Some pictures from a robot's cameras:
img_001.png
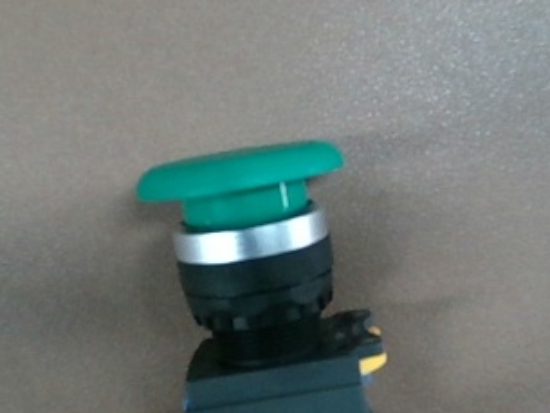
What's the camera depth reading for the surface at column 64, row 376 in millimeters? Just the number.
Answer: 155
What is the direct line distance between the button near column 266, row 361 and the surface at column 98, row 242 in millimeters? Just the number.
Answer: 49
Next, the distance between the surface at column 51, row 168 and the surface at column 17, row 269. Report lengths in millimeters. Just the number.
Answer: 23
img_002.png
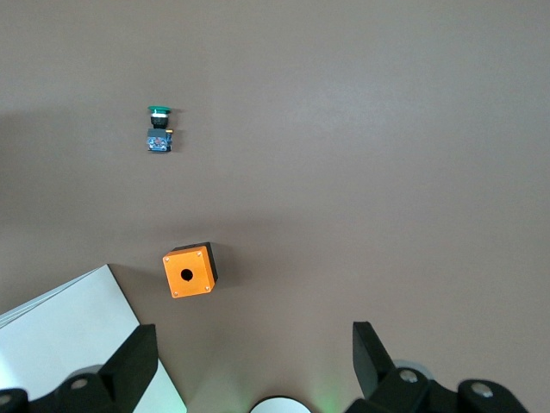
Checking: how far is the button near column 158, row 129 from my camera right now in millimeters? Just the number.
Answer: 584
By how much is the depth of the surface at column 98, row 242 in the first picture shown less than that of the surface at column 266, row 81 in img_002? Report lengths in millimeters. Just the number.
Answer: 436
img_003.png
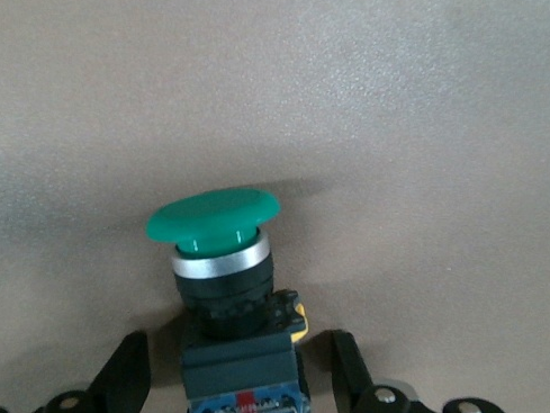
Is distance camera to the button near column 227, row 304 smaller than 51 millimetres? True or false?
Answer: False.
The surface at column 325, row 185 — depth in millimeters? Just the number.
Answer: 147
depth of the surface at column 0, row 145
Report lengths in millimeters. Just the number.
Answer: 139
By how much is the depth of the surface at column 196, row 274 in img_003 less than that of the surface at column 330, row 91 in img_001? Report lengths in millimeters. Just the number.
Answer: 31
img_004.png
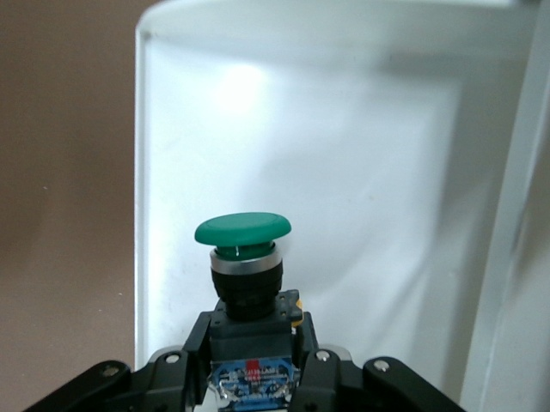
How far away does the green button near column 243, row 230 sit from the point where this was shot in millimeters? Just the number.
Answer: 127
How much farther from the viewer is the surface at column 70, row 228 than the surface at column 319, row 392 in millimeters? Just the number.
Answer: 195
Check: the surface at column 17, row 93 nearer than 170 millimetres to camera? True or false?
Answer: False.
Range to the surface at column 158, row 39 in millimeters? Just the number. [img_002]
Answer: 586
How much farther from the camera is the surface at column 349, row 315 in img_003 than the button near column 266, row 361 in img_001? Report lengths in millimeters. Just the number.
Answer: 26
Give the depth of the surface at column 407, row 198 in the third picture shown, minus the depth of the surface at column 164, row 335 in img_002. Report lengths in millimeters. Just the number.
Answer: -528
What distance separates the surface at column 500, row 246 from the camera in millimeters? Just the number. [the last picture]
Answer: 209
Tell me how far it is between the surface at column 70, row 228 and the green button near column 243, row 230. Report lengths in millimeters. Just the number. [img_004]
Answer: 229
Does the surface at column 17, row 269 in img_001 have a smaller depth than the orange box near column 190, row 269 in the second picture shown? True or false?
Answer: True.
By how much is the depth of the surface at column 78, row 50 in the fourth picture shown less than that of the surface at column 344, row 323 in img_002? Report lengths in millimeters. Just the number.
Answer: 396
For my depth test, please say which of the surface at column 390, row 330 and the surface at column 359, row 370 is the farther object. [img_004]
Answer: surface at column 390, row 330
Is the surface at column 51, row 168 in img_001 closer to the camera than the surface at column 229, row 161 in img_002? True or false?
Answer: True.
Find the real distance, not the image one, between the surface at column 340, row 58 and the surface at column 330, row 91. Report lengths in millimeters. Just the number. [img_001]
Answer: 7
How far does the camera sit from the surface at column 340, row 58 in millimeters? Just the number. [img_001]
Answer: 148
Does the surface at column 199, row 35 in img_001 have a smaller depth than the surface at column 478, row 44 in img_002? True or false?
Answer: True.
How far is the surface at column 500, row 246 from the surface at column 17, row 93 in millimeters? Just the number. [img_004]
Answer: 372
